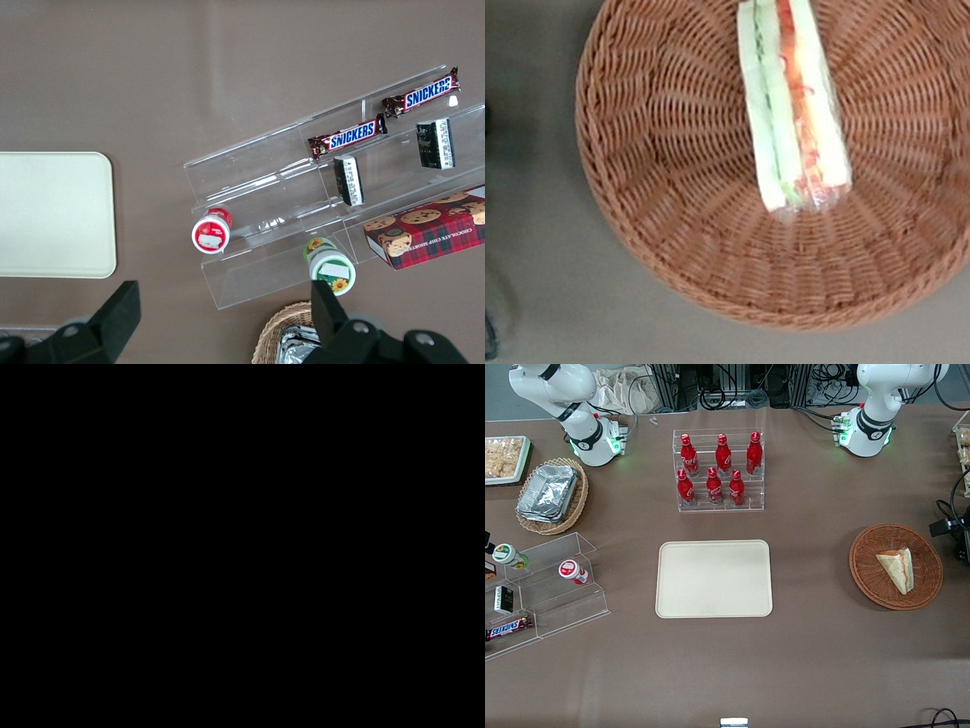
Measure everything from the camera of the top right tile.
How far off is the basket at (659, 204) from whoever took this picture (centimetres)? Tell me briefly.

Approximately 48.2 cm.

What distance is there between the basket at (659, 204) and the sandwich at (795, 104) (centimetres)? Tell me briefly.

I get 15.8 cm.

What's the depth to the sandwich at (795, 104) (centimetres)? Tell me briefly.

I'd say 36.6 cm.

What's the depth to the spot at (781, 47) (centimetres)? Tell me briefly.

Looks like 38.5 cm.

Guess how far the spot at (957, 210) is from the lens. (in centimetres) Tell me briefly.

Looks like 43.1 cm.

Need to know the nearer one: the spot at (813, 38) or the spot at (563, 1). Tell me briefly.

The spot at (813, 38) is nearer the lens.

